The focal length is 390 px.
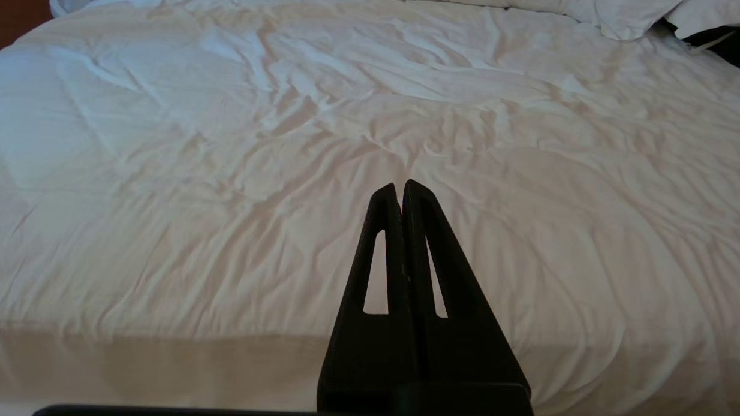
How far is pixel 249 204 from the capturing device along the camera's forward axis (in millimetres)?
481

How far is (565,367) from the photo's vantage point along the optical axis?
16.05 inches

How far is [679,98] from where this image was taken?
760 mm

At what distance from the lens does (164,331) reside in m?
0.394

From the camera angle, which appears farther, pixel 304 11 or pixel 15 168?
pixel 304 11

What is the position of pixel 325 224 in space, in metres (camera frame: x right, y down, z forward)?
(-0.054, 0.020, 0.464)

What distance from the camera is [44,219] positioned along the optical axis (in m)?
0.447

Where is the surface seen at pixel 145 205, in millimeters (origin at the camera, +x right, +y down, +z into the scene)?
(-276, -3, 469)

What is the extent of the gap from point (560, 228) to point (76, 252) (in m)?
0.565

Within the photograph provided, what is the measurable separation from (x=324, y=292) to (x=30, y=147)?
0.487 metres

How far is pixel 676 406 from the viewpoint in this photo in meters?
0.421

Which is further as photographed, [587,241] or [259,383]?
[587,241]

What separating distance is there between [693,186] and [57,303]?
31.87 inches

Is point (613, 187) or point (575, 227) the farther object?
point (613, 187)

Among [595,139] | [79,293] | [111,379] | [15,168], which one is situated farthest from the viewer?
[595,139]

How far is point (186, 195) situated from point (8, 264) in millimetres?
193

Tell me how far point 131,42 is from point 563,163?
34.89 inches

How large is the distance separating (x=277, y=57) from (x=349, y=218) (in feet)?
1.633

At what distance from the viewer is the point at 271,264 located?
16.78 inches

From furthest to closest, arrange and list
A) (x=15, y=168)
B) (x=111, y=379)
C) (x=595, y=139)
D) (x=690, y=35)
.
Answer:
(x=690, y=35) > (x=595, y=139) > (x=15, y=168) > (x=111, y=379)

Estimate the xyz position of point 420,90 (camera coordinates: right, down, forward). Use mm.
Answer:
(94, -221, 732)

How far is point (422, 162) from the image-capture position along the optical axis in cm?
57.0

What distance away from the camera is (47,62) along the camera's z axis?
0.736 m
